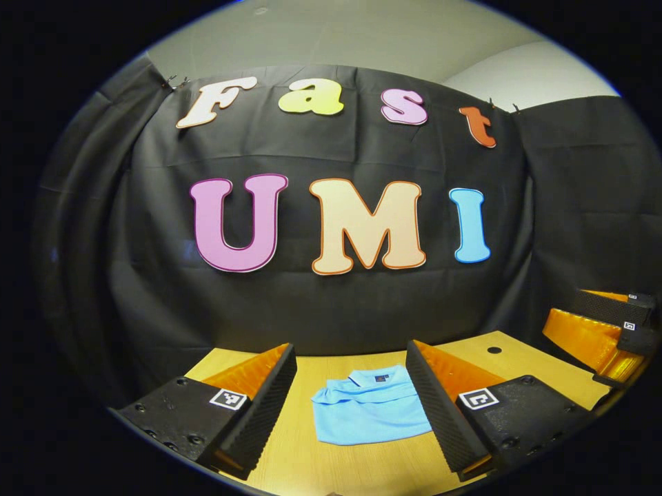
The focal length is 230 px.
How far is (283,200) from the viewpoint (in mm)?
597

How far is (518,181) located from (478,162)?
250 millimetres

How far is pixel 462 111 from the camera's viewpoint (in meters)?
0.690

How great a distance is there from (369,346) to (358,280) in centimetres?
25.3

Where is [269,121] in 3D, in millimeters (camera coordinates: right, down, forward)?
(-226, -498, 632)

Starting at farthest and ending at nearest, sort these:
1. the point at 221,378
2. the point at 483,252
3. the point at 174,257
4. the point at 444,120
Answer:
the point at 444,120 > the point at 483,252 > the point at 174,257 > the point at 221,378

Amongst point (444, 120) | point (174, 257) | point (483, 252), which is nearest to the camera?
point (174, 257)

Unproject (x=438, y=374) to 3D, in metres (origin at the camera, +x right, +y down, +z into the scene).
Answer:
(0.055, 0.077, 0.088)

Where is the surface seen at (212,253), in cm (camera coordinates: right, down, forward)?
(-34.4, 1.5, 57.1)

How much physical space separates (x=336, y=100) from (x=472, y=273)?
0.871 metres

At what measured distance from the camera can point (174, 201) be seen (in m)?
0.572

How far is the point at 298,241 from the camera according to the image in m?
0.590

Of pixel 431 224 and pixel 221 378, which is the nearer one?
pixel 221 378

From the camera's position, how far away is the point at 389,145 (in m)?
0.653

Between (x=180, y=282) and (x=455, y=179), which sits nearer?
(x=180, y=282)

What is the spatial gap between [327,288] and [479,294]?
525 millimetres

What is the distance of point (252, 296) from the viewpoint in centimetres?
58.3

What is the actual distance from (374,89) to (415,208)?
2.095ft

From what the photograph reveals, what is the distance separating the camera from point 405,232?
0.612 metres

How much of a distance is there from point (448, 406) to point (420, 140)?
0.841 metres

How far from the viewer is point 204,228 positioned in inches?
22.47

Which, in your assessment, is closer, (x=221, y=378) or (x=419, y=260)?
(x=221, y=378)

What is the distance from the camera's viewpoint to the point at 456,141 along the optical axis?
2.196 feet
